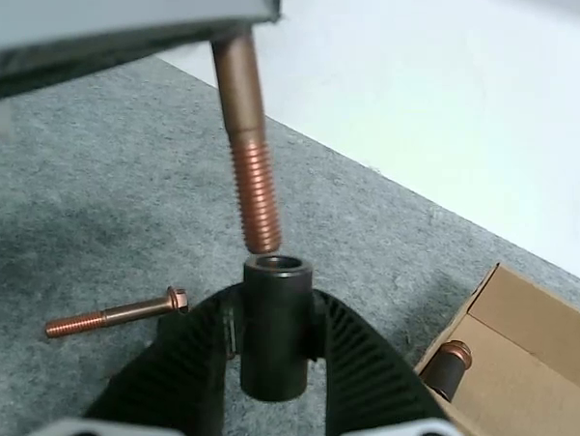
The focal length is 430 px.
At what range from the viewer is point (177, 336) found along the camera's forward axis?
98mm

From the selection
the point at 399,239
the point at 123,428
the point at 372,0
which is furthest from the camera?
the point at 372,0

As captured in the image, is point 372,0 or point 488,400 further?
point 372,0

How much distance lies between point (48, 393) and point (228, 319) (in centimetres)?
14.7

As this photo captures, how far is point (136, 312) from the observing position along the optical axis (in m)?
0.246

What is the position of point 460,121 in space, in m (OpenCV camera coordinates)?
(0.170, -0.096, 0.430)

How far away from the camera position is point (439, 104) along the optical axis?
0.435 metres

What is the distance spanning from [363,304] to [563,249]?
0.795ft

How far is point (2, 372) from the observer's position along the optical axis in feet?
0.684

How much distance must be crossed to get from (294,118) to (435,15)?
0.192m

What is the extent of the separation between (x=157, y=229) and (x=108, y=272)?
0.179ft

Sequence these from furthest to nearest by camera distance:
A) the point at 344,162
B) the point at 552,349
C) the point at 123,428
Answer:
the point at 344,162 → the point at 552,349 → the point at 123,428

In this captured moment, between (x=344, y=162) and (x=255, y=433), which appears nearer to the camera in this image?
(x=255, y=433)

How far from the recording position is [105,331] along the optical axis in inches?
9.47

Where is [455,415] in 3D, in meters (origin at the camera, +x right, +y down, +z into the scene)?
(0.072, 0.086, 0.189)

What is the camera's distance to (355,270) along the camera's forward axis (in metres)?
0.340

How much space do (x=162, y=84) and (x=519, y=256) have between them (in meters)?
0.450

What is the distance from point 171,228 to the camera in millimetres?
324

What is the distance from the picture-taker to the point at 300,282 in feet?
0.380

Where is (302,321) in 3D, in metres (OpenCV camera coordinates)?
(0.003, 0.028, 0.117)

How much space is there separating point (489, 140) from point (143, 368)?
0.416m

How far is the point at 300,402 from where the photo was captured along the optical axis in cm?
23.3

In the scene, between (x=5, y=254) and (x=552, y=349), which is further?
(x=552, y=349)
